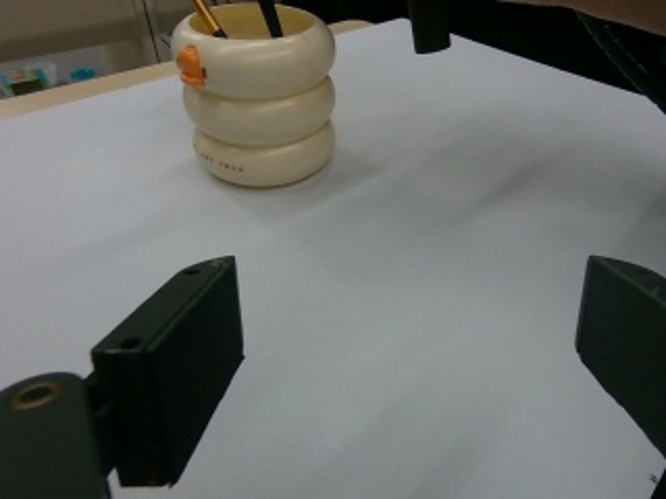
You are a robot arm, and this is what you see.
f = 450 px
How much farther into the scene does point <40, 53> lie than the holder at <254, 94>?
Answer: 112.9 cm
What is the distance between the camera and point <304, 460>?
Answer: 18.1 cm
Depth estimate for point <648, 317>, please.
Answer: 7.6 cm
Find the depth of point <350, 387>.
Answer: 20.6 cm
